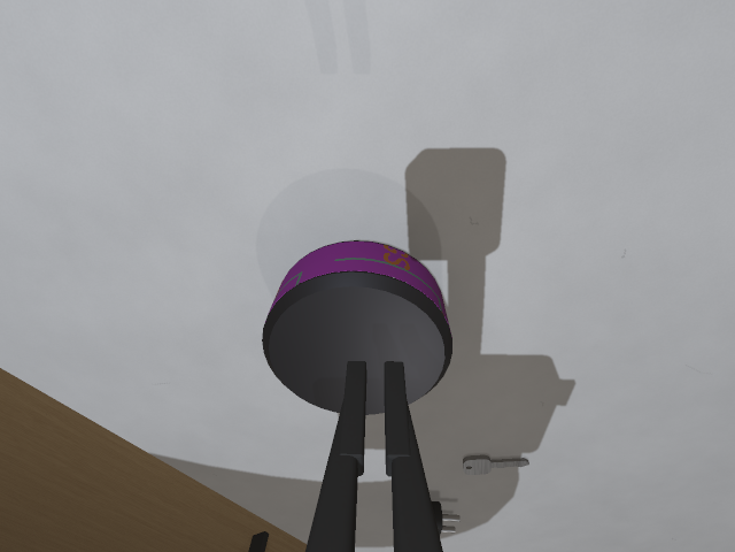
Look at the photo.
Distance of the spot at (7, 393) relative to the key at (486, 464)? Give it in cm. Just about 213.3 cm.
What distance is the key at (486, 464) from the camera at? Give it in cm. Maybe 25.2 cm.
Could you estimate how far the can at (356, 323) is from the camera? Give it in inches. Somewhere near 5.8 in.
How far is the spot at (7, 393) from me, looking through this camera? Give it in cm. I'd say 155.6 cm.
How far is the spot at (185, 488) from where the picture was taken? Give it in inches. I'd say 76.0 in.
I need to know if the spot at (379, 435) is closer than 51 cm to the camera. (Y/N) Y
